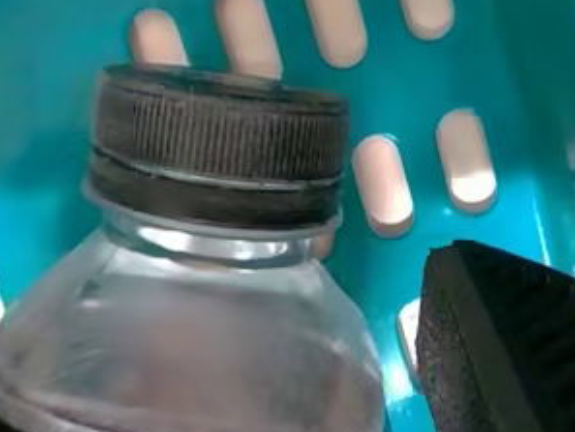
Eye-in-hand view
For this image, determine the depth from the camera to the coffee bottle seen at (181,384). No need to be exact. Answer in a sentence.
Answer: It's roughly 10 cm from the lens.
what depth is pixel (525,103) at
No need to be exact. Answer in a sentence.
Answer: That's 15 cm.
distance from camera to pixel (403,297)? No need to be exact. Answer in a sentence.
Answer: That's 17 cm.
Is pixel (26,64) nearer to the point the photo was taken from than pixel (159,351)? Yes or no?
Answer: No
